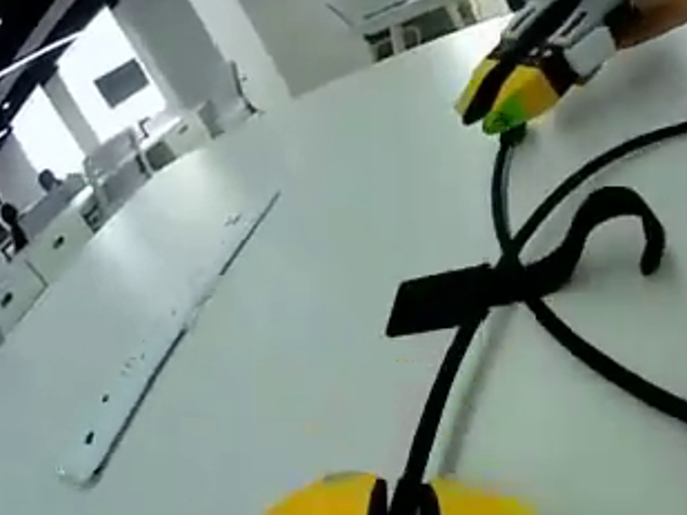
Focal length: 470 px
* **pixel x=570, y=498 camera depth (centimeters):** 10.4
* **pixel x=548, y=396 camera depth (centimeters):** 13.4
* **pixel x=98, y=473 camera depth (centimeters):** 22.4
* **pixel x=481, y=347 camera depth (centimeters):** 16.6
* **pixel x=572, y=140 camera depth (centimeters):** 24.5
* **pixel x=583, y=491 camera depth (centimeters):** 10.4
